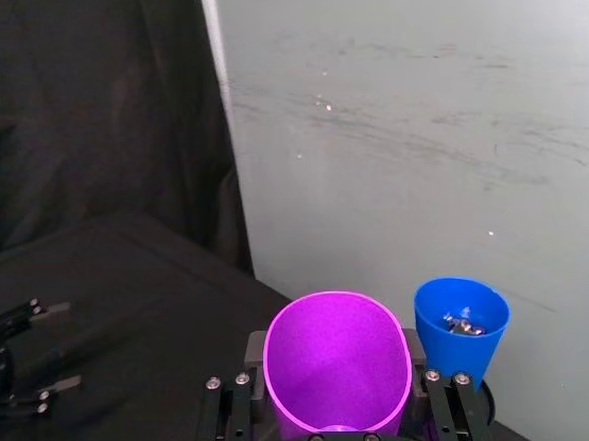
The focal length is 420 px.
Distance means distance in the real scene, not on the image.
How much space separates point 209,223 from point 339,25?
0.550 metres

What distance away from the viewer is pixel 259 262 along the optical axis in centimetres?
116.0

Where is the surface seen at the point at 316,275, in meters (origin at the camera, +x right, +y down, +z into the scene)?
(0.053, 0.127, 0.979)

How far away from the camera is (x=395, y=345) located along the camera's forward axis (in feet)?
0.504

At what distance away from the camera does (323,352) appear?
0.170 meters

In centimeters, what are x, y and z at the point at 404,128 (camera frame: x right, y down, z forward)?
(17.2, -14.3, 64.5)

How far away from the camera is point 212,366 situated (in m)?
0.479

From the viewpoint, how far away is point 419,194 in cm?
67.4

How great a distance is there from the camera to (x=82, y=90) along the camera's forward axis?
727 mm

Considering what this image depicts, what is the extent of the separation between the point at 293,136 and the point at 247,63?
0.601 ft

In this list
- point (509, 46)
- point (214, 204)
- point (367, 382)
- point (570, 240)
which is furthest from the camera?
point (214, 204)

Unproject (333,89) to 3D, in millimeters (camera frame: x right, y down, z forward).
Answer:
(69, -228, 721)

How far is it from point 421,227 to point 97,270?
0.529 m

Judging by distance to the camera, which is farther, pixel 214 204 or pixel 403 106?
pixel 214 204

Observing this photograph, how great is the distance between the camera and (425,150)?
0.634 meters

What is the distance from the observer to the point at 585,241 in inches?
20.31

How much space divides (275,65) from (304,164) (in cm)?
20.2

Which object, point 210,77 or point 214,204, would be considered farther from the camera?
point 214,204

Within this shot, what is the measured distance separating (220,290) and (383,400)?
0.458 meters

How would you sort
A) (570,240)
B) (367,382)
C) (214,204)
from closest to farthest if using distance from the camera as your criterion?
(367,382) → (570,240) → (214,204)

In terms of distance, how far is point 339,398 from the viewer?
0.175 meters

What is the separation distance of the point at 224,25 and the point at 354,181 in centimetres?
43.5

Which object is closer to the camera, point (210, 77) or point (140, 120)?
point (140, 120)
